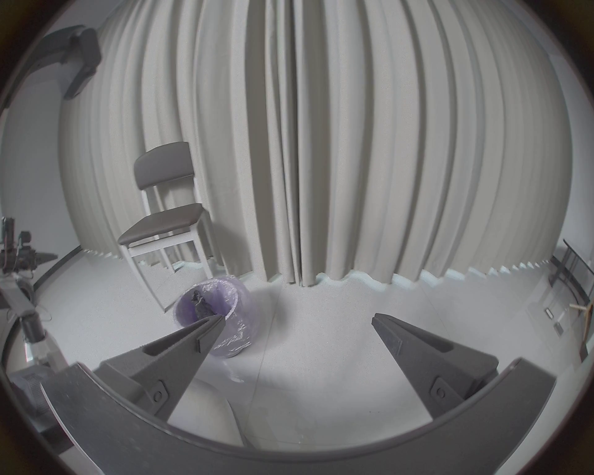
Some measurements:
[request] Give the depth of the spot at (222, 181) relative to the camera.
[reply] 66.7 centimetres.
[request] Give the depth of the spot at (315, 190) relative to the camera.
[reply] 61.8 centimetres.
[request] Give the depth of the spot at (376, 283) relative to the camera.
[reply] 82.9 centimetres.
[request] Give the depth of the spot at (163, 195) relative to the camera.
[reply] 81.3 centimetres.
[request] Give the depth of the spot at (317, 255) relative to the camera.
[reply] 80.2 centimetres.
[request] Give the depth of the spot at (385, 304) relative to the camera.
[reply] 69.4 centimetres.
